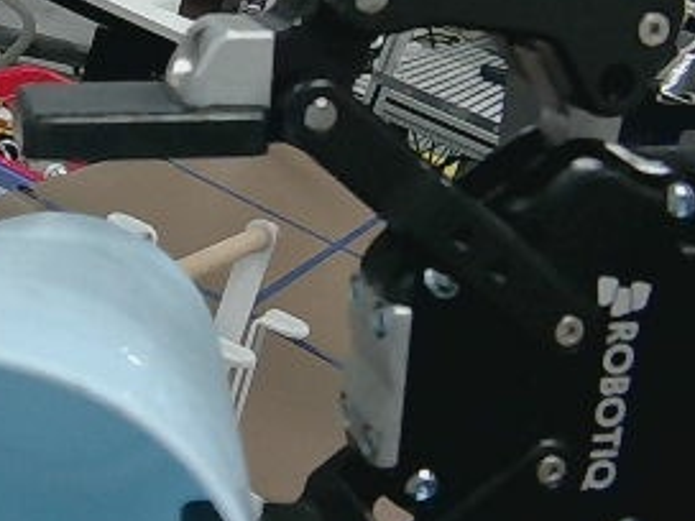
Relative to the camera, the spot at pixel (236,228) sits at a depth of 116.0cm.
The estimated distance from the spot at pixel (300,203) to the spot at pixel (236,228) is 15.0cm.
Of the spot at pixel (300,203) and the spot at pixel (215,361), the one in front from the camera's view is the spot at pixel (215,361).
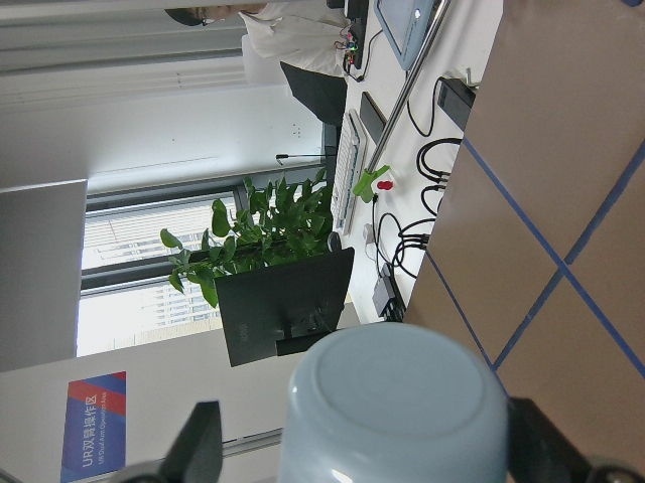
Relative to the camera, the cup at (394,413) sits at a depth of 13.7cm.
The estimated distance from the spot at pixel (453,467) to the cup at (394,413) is 2.2cm.
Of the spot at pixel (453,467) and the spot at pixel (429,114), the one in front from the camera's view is the spot at pixel (453,467).
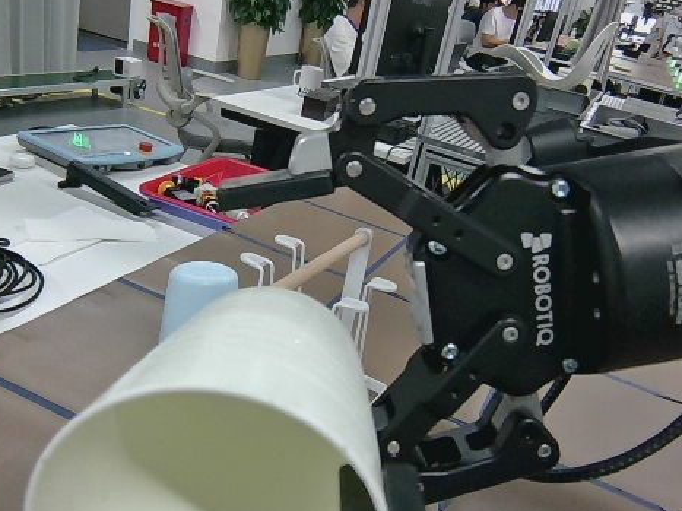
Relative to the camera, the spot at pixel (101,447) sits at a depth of 17.5cm.
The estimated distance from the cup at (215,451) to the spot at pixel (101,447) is 3.9cm.
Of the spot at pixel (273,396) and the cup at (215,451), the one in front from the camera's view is the spot at pixel (273,396).
